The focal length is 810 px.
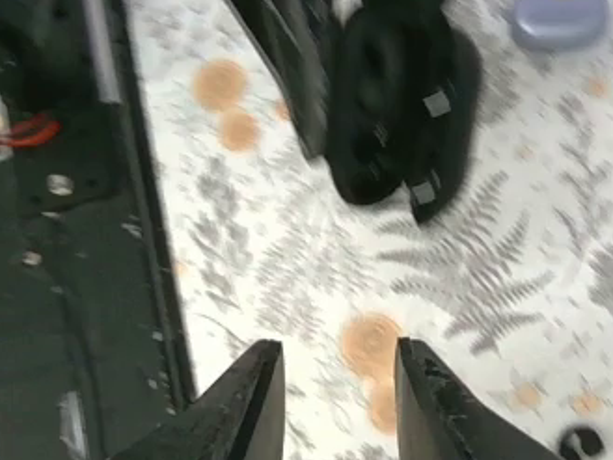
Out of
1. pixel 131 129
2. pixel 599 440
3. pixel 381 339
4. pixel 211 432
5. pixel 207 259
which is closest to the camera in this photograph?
pixel 211 432

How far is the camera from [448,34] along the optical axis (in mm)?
224

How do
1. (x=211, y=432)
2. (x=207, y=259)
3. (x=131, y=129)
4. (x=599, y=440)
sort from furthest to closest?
1. (x=131, y=129)
2. (x=207, y=259)
3. (x=599, y=440)
4. (x=211, y=432)

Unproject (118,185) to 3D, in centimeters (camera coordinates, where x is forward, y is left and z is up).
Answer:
(56.1, 12.8, 3.0)

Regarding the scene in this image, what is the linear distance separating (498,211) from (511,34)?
0.128 meters

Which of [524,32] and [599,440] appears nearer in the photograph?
[599,440]

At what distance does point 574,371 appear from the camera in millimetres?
473

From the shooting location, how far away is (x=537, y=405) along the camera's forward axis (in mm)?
470

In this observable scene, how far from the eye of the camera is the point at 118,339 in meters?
0.528

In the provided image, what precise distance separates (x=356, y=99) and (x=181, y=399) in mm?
325

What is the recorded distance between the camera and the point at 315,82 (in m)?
0.240

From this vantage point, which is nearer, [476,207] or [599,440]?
[599,440]

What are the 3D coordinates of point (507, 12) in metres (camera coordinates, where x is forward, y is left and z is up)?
(0.556, -0.140, 0.150)

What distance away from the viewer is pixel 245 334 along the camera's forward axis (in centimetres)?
51.5

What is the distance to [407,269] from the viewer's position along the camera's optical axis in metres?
0.510

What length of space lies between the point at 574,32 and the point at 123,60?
0.316 meters

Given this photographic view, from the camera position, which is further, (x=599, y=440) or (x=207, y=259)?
(x=207, y=259)

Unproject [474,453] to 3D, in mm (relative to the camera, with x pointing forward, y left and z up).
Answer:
(88, -19, -25)

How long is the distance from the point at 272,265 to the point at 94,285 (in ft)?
0.396

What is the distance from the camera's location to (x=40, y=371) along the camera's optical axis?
1.728 ft

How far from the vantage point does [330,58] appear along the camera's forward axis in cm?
23.5

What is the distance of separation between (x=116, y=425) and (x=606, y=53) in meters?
0.402

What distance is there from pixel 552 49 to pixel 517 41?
1.00 inches
